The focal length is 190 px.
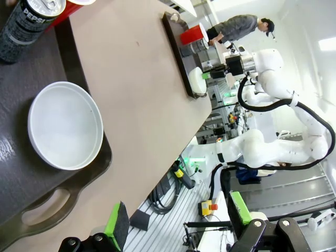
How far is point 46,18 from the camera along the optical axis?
0.145 meters

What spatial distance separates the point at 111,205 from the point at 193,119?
55.8cm

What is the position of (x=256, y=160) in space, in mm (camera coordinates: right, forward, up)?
(427, 801, -140)

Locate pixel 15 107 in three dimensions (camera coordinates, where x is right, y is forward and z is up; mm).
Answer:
(-199, 201, 31)

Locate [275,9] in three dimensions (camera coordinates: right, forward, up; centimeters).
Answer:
(237.1, 296.0, 257.1)

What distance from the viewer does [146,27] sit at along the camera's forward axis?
1.915 ft

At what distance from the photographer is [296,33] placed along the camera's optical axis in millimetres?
3014

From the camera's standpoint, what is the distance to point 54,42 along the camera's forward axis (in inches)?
10.58

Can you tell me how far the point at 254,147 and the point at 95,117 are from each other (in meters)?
0.749

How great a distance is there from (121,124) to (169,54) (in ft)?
1.383

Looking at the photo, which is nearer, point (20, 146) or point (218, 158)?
point (20, 146)

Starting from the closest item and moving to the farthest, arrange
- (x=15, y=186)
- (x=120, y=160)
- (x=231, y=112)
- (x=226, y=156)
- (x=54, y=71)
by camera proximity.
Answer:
(x=15, y=186)
(x=54, y=71)
(x=120, y=160)
(x=226, y=156)
(x=231, y=112)

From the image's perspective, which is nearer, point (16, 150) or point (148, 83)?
point (16, 150)

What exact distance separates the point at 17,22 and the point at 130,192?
14.56 inches

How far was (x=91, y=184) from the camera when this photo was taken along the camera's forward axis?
30.8 cm

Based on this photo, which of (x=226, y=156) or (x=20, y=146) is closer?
(x=20, y=146)

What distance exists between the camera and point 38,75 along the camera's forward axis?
0.239m

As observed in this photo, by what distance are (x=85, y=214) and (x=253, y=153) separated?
2.487 feet

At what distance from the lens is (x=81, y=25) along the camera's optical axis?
0.333 m

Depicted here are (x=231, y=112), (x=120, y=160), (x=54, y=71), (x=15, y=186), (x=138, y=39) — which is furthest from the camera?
(x=231, y=112)

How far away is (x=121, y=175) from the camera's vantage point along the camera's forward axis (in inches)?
15.07

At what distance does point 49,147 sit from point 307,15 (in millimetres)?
4596

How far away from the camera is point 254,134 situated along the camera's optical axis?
0.844 meters
